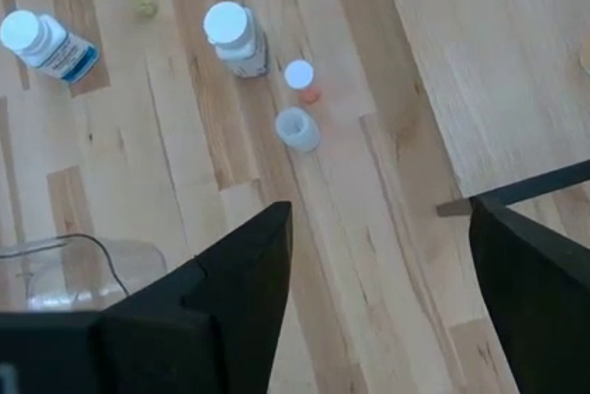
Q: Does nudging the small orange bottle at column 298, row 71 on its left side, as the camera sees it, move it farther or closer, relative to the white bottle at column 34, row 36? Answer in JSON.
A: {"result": "farther"}
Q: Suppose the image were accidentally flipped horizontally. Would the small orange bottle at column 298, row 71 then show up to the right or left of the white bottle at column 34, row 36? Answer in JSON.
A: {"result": "left"}
